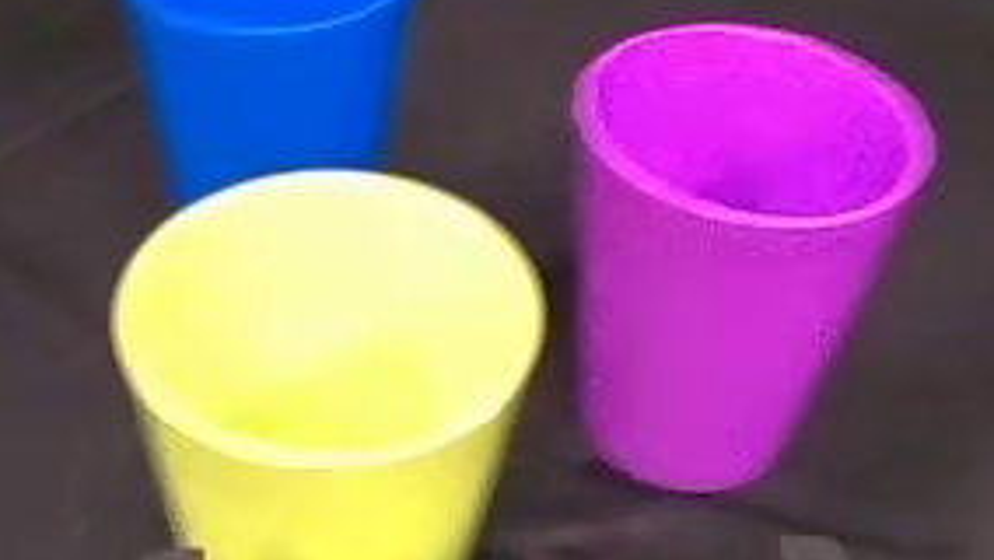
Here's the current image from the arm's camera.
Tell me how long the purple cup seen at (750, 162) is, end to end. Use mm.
It measures roughly 92 mm.
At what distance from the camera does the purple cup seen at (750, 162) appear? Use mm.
Somewhere near 295 mm.
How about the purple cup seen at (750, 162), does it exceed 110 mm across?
No
